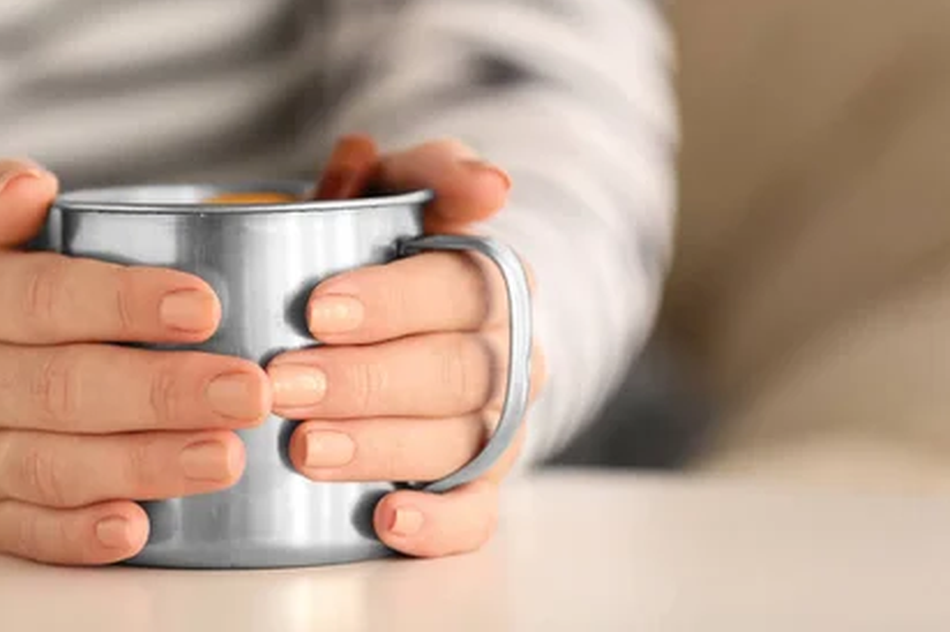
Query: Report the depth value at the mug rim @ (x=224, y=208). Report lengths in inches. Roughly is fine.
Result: 22 in
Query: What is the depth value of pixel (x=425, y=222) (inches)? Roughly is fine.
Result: 23 in
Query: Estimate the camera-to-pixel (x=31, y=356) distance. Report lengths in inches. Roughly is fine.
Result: 23 in
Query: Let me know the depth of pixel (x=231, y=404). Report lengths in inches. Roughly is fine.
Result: 21 in
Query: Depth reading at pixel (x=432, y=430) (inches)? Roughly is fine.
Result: 22 in
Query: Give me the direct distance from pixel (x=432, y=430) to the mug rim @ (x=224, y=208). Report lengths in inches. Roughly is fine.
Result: 3 in
